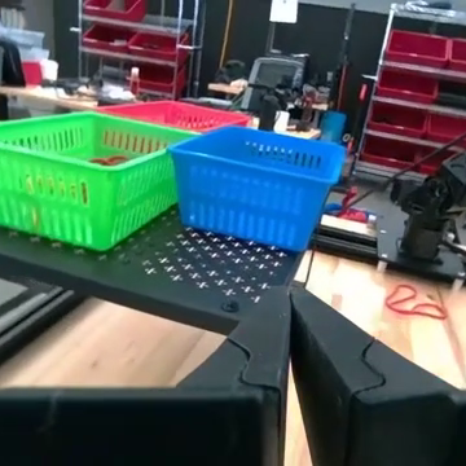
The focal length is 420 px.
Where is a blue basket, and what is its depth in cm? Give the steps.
Pixel: (258, 176)
Edges: (176, 173), (325, 199)
Span in pixels = √((325 − 176)² + (199 − 173)²) = 151 px
Physical span ≈ 9.8 cm
Distance from the camera = focal length × physical span ÷ span in pixels = 420 × 9.8 ÷ 151 = 27.3 cm
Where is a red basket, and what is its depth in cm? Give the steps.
Pixel: (422, 49)
Edges: (388, 44), (448, 53)
Span in pixels = √((448 − 388)² + (53 − 44)²) = 61 px
Physical span ≈ 56.1 cm
Distance from the camera = focal length × physical span ÷ span in pixels = 420 × 56.1 ÷ 61 = 386.3 cm
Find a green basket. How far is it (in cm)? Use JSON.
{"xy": [69, 199], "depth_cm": 23.1}
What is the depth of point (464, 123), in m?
3.901
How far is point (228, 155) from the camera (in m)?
0.393
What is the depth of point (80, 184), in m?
0.223
